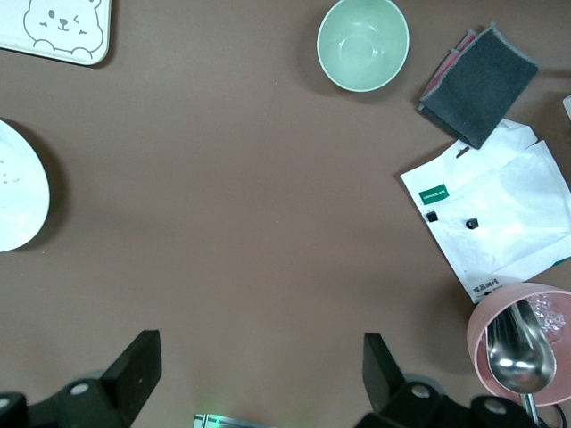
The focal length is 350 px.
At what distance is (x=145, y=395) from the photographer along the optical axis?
0.14 metres

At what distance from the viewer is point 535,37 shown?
1.592 ft

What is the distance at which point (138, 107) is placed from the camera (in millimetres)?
528

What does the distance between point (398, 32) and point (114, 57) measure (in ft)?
1.34

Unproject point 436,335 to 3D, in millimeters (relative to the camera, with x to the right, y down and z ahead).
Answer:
(263, 213, 607)

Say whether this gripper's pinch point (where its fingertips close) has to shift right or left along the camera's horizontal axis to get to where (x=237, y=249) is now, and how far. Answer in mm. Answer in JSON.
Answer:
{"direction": "left", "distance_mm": 73}

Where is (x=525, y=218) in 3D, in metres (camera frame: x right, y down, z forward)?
(0.376, 0.005, 0.543)

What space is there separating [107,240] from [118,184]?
0.10 m

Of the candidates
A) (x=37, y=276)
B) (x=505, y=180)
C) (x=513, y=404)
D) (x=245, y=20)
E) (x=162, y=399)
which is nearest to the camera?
(x=513, y=404)

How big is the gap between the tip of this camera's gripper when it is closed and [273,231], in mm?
408

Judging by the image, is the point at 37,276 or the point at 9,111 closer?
the point at 9,111

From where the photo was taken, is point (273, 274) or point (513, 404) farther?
point (273, 274)

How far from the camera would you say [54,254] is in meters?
0.59

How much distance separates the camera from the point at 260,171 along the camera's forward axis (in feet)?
1.79

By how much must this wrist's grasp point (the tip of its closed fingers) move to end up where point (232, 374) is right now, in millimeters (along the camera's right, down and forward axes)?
(-93, 238, 478)

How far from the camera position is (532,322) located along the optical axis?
0.53 m

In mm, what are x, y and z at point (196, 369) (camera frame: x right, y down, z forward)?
(-170, 288, 642)

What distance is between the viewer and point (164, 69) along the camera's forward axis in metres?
0.51

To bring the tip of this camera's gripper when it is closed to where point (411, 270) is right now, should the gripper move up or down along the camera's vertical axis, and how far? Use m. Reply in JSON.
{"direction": "down", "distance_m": 0.033}

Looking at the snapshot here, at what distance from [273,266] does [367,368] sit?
1.468 ft

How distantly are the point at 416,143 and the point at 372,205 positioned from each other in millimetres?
116

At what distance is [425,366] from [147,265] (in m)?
0.53

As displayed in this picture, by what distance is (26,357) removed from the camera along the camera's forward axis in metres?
0.65

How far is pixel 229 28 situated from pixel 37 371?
711mm

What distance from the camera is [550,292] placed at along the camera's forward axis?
0.49 metres

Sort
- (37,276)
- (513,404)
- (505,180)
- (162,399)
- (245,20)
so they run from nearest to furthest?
(513,404)
(245,20)
(505,180)
(37,276)
(162,399)

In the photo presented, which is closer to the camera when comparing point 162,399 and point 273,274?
point 273,274
